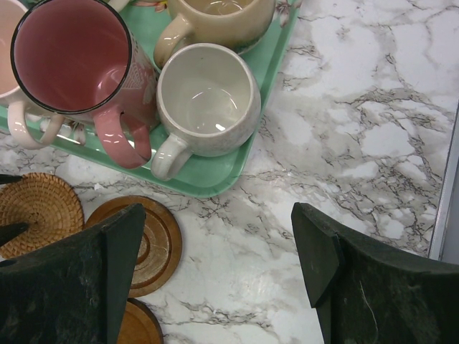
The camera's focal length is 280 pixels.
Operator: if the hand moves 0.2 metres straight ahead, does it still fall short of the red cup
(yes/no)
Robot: no
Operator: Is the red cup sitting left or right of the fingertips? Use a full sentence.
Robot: The side of the gripper that the red cup is on is the left.
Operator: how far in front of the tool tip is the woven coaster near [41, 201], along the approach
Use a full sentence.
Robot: Ignoring sideways offset, the woven coaster near [41, 201] is ahead of the fingertips along the approach axis by 0.097 metres.
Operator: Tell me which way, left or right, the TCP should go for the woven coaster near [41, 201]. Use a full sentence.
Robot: Relative to the gripper, the woven coaster near [41, 201] is on the left.
